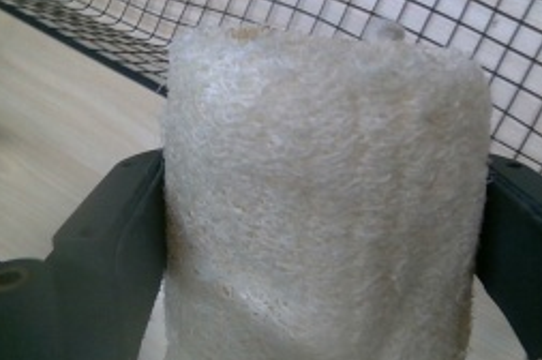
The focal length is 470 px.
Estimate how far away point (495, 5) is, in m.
0.212
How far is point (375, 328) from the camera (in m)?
0.075
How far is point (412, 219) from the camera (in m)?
0.072
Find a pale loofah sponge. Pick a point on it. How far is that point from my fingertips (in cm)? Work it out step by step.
Where the fingertips would meet: pixel (310, 179), depth: about 11.2 cm
Pale loofah sponge: pixel (326, 131), depth: about 6.6 cm
Ahead = object depth - fingertip depth = 6.6 - 11.2 = -4.6 cm
Right of the fingertips: about -0.1 cm
Down from the fingertips: about -0.9 cm
Straight-line distance = sqrt(ahead^2 + right^2 + down^2) = sqrt((-4.6)^2 + (-0.1)^2 + (-0.9)^2) = 4.7 cm
